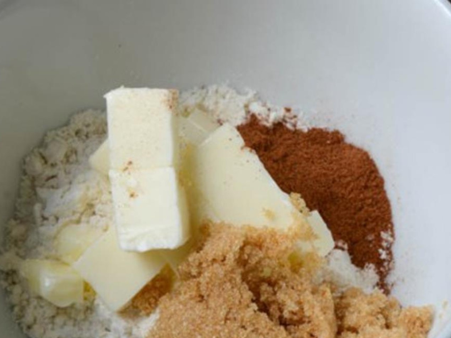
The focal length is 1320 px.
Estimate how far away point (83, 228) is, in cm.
29.3
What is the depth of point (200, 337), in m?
0.262
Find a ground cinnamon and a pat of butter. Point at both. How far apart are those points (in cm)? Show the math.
Ground cinnamon: pixel (331, 186), depth ≈ 30.2 cm
Pat of butter: pixel (146, 169), depth ≈ 28.1 cm
Gap across the image ≈ 4.1 cm
Depth gap = 30.2 − 28.1 = 2.1 cm
Distance = √(gap across the image² + depth gap²) = √(4.1² + 2.1²) = 4.6 cm
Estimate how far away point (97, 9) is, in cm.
30.6
